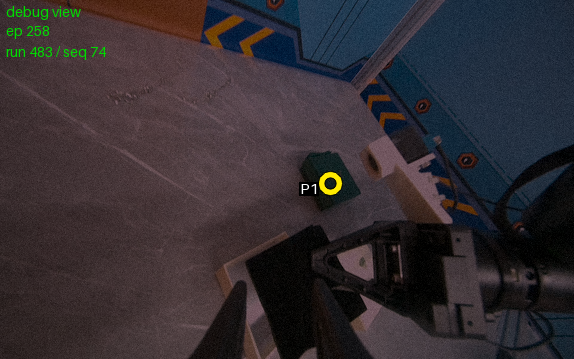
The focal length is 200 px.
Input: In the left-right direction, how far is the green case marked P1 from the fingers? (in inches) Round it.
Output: 3 right
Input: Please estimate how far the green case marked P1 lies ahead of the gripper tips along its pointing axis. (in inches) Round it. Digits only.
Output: 9
